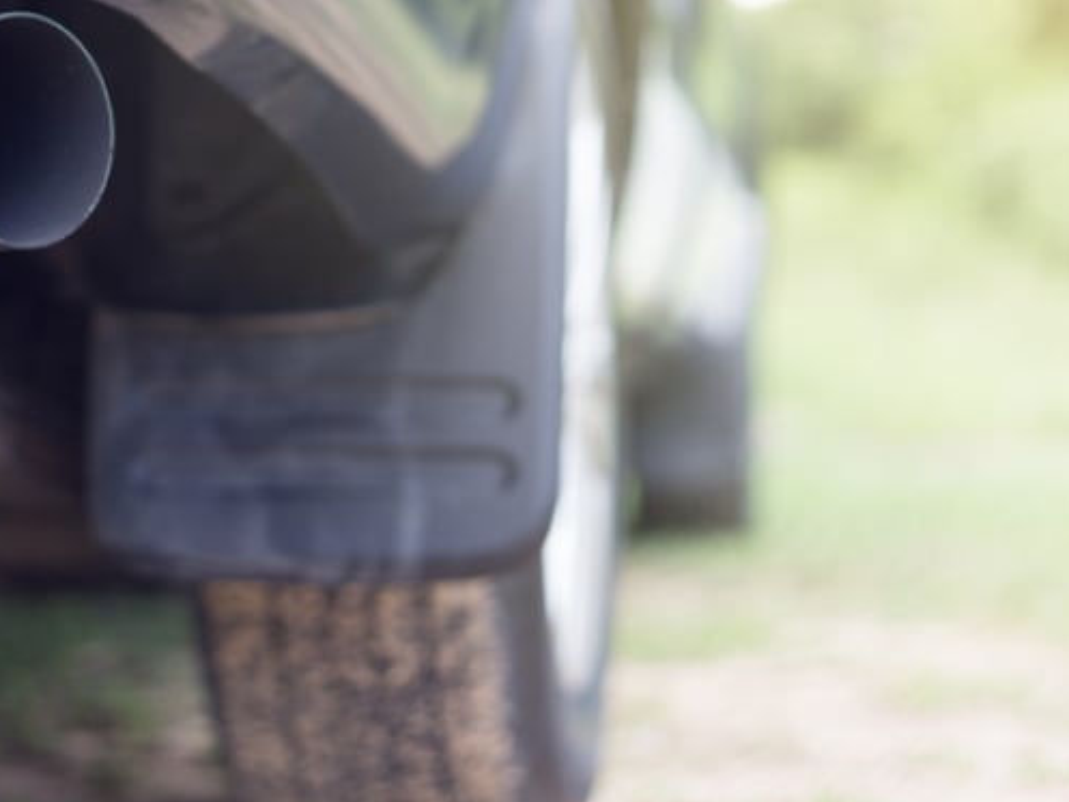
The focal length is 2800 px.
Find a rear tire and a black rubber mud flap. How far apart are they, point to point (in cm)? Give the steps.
Rear tire: pixel (444, 643), depth: about 158.8 cm
Black rubber mud flap: pixel (362, 392), depth: about 153.9 cm
Gap in the image plane: about 15.3 cm
Depth gap = 158.8 - 153.9 = 4.9 cm
Distance = sqrt(gap in the image plane^2 + depth gap^2) = sqrt(15.3^2 + 4.9^2) = 16.1 cm
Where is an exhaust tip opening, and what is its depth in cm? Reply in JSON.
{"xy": [22, 132], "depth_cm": 119.8}
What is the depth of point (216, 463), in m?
1.557
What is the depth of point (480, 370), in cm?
152.9
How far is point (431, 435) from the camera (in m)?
1.530
